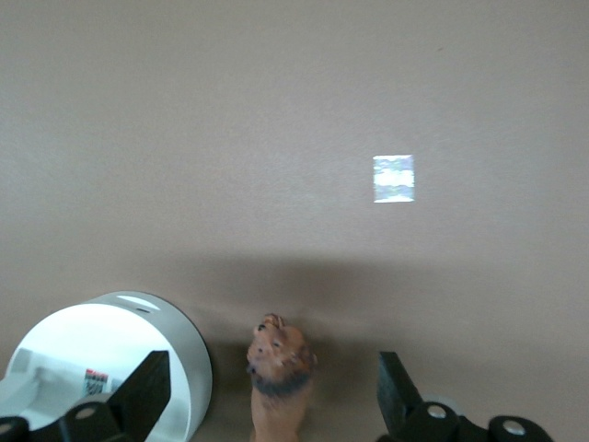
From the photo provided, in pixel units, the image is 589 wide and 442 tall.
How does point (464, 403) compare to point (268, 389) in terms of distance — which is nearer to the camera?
point (268, 389)

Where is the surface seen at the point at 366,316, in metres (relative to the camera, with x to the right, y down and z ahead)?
(0.045, 0.059, 0.231)

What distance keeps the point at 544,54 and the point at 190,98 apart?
227 mm

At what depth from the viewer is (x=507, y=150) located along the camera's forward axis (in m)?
0.222

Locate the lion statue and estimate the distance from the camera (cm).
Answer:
[278, 378], 16.6 cm

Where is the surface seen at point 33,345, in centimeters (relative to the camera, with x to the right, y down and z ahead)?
(-15.8, 7.2, 21.2)

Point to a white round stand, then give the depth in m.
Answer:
(120, 358), 0.210 m

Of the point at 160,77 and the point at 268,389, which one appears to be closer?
the point at 268,389

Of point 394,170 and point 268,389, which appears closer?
point 268,389

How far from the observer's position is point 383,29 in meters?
0.227

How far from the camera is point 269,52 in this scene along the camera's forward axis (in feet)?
0.766

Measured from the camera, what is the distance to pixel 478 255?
8.85 inches

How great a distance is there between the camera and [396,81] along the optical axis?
0.227 metres

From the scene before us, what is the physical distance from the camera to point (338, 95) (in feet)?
0.755

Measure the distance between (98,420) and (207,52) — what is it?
0.219 meters

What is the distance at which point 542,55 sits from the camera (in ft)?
0.721

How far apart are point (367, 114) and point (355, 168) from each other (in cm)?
3.6

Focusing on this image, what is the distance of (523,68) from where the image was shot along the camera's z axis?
0.724 ft

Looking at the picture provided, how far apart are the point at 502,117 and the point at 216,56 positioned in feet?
0.617
